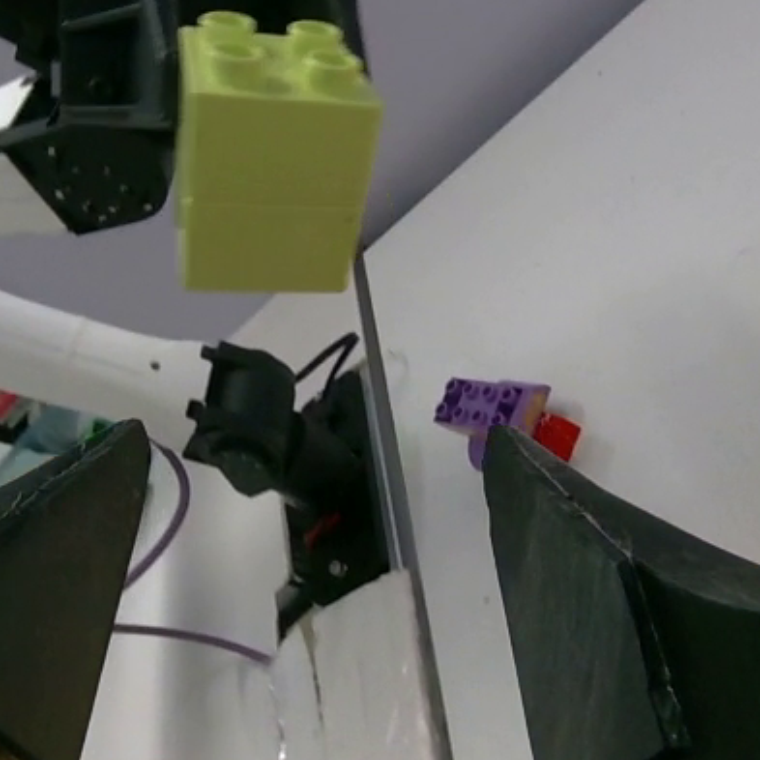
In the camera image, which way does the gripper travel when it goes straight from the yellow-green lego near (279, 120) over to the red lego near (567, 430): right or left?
Right

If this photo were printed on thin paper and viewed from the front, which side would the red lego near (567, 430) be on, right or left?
Right

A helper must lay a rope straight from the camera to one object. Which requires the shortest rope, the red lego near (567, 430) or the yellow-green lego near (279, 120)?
The yellow-green lego

